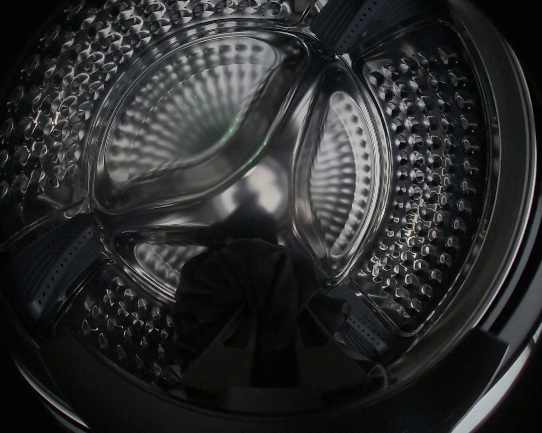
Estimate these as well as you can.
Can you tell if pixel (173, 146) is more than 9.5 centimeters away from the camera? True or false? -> True.
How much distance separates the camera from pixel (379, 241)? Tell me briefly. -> Somewhere near 23.8 centimeters.
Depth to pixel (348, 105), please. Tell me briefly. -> About 17.7 centimeters from the camera.
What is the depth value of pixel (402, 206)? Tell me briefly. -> The camera is 20.0 centimeters from pixel (402, 206).
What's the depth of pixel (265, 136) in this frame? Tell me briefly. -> Somewhere near 14.9 centimeters.
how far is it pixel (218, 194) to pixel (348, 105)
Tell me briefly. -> It's about 23.4 centimeters.
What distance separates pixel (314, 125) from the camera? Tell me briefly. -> The camera is 16.5 centimeters from pixel (314, 125).
